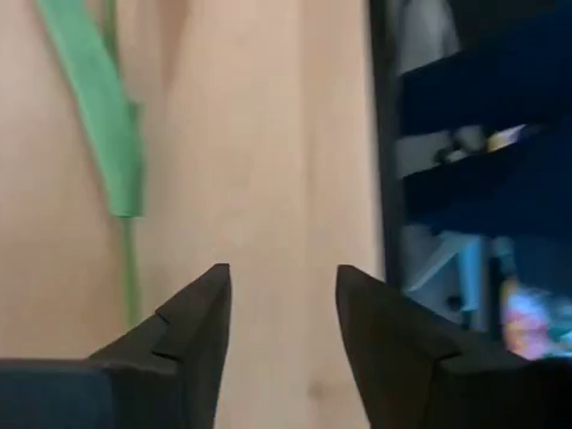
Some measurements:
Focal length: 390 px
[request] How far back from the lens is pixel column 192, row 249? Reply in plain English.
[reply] Seen from the camera, pixel column 192, row 249 lies at a depth of 17 cm.
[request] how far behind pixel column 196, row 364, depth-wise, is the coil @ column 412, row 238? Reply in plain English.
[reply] I don't see the coil anywhere in the frame.
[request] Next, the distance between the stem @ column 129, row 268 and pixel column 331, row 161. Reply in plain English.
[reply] The 3D distance between the stem @ column 129, row 268 and pixel column 331, row 161 comes to 13 cm.
